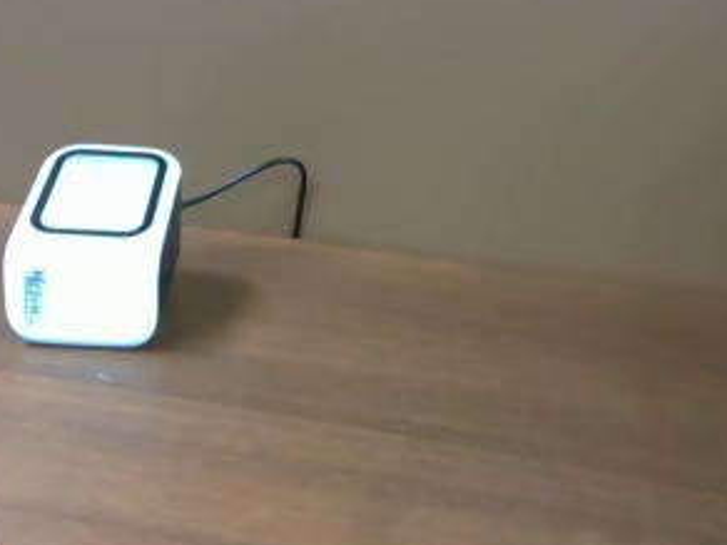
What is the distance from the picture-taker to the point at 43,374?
45.7 cm

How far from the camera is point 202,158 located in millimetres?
639

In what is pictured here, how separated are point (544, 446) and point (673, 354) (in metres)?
0.152

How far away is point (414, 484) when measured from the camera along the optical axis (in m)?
0.395

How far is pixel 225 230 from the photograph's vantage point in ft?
2.159

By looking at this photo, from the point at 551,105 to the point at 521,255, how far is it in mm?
120

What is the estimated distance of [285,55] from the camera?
59.5cm

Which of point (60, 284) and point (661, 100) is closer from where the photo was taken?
point (60, 284)

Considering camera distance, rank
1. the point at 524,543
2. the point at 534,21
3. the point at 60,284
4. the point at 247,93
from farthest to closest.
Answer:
the point at 247,93 → the point at 534,21 → the point at 60,284 → the point at 524,543

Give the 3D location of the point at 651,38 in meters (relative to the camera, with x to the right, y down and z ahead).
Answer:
(0.198, -0.161, 0.551)

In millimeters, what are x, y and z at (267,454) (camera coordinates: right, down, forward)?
(-48, 91, 407)

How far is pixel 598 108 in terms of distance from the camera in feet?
1.893

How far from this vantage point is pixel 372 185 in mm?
628

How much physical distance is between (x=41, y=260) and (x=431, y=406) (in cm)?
23.9

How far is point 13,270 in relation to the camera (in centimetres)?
46.6

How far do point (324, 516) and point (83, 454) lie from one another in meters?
0.124

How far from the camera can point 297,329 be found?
521 mm

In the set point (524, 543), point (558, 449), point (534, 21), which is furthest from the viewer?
point (534, 21)

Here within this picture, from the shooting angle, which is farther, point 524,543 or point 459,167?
point 459,167

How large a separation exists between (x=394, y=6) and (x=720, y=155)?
10.15 inches

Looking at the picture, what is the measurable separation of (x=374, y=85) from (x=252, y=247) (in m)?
0.156

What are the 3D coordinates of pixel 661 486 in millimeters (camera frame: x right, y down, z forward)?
(151, 108, 406)
